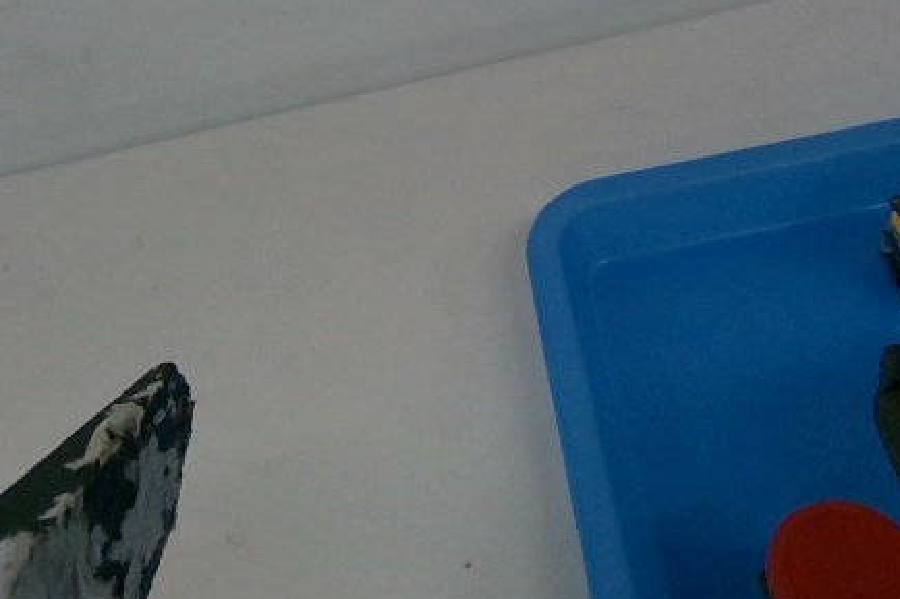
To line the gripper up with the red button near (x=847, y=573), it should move 3.3 inches right and 4.4 inches down.
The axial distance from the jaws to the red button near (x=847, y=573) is 2.1 inches.
